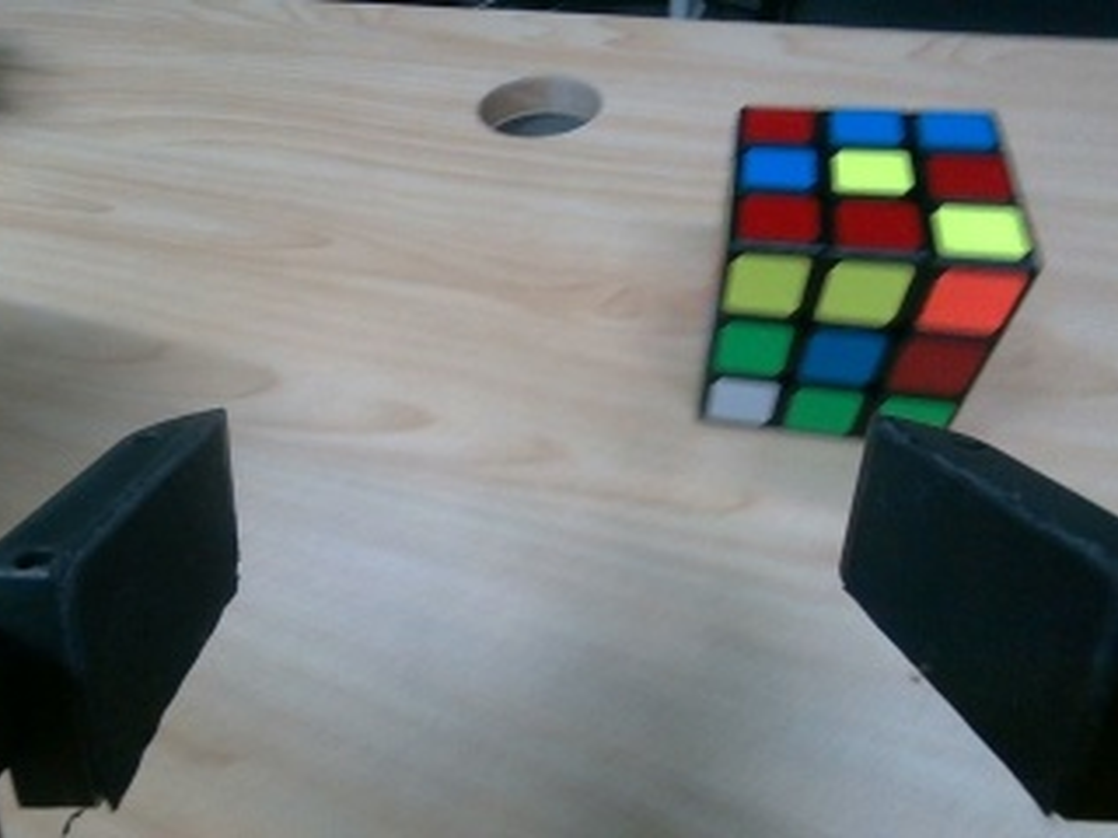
Prompt: If the image were rotated by two quarter turns, would the cube at (882,256) sit on the left or right?
Response: left

Prompt: To shove the cube at (882,256) toward the middle of the image, which side of it do you press on, left or right?
Response: right

